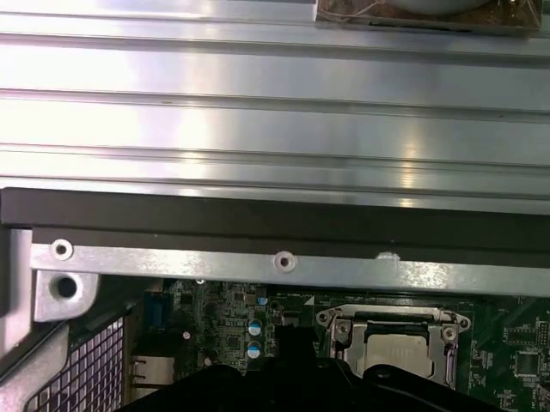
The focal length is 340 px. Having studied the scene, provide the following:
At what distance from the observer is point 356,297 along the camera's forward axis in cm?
22.9

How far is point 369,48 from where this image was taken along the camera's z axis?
24.8 centimetres

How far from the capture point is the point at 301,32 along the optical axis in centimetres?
24.4

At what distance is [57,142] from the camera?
23.6cm

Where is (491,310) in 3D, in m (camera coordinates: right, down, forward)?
(0.148, 0.069, 0.230)

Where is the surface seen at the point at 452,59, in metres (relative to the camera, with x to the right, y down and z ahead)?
(0.132, -0.112, 0.249)

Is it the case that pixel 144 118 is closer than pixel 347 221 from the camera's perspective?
No

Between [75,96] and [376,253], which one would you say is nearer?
[376,253]

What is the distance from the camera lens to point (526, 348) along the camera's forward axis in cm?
23.0

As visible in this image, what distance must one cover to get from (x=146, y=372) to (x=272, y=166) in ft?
0.51

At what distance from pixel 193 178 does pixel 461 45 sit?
22.0cm

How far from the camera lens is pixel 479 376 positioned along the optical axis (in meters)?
0.23

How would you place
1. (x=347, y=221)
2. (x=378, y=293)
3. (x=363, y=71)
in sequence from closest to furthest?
(x=347, y=221)
(x=378, y=293)
(x=363, y=71)

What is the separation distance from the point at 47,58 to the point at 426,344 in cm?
32.2

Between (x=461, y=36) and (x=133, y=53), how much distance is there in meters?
0.24

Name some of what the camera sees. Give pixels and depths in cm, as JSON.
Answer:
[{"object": "cpu", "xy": [397, 350], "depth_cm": 22.1}]

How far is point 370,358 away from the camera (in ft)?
0.73

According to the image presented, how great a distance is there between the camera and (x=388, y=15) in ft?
0.80
